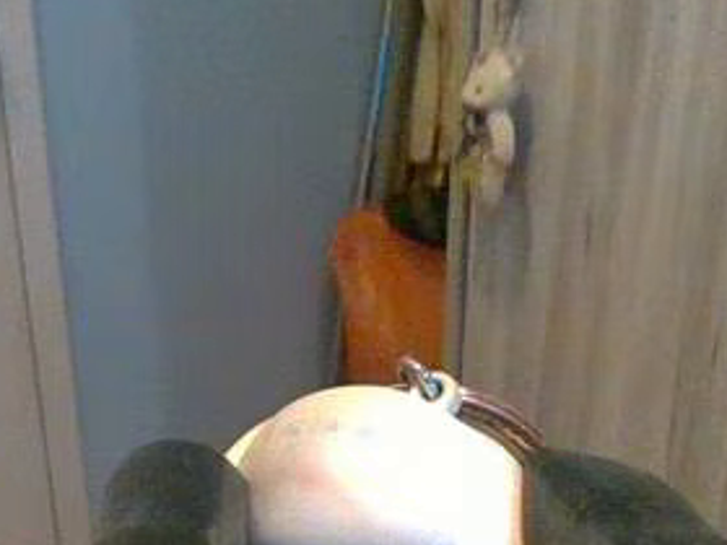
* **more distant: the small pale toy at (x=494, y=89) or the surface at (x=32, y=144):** the surface at (x=32, y=144)
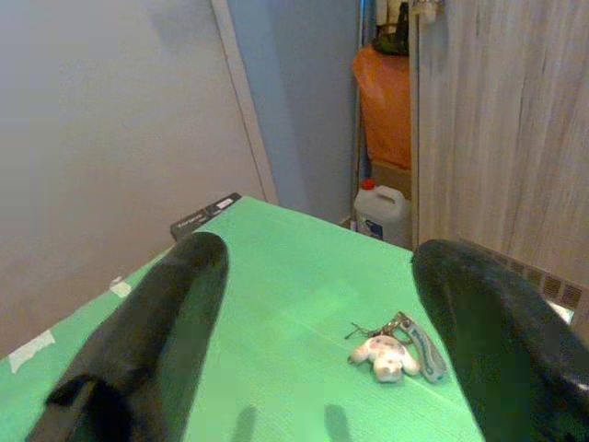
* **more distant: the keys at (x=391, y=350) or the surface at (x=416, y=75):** the surface at (x=416, y=75)
